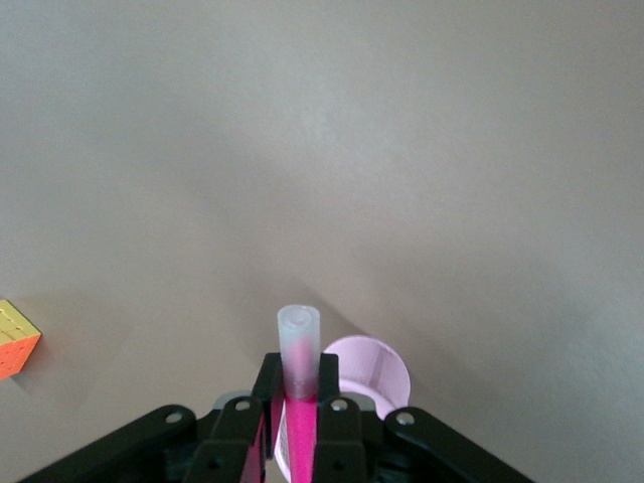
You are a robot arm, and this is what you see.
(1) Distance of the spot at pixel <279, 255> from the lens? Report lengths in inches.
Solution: 13.2 inches
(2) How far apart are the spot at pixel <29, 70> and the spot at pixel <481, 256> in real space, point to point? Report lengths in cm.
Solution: 45.8 centimeters
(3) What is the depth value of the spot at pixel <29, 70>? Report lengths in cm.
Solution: 38.4 centimeters
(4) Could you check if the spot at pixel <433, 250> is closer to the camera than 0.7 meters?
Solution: Yes
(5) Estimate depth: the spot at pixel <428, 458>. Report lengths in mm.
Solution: 96 millimeters
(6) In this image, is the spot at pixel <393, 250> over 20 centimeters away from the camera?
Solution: Yes
